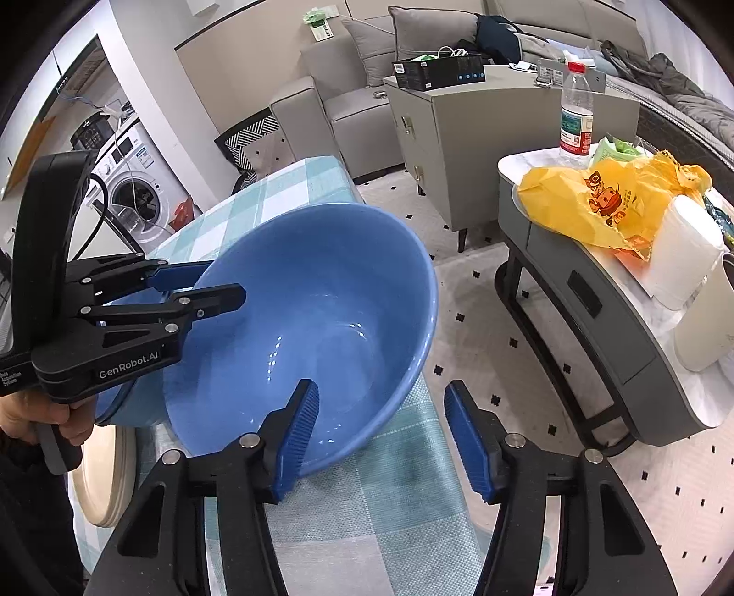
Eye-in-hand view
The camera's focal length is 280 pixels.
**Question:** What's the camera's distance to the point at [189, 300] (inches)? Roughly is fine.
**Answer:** It's roughly 5in from the lens.

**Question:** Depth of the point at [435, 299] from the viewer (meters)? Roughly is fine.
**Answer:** 0.11m or so.

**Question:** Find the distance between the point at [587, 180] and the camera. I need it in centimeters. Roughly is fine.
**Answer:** The camera is 35cm from the point at [587, 180].

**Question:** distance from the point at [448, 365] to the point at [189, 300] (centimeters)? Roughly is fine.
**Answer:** 60cm or so.

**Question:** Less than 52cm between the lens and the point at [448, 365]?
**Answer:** No.

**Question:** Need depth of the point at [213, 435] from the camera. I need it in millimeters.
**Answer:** The depth is 125mm.

